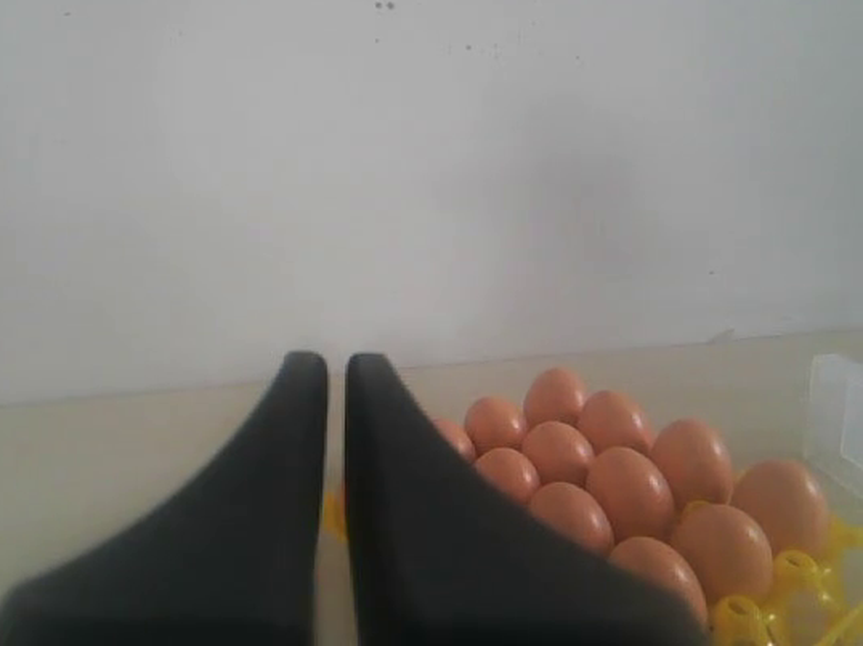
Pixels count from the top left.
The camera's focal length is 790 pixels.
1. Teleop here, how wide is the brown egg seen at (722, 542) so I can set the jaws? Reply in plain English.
The brown egg seen at (722, 542): about 35 millimetres.
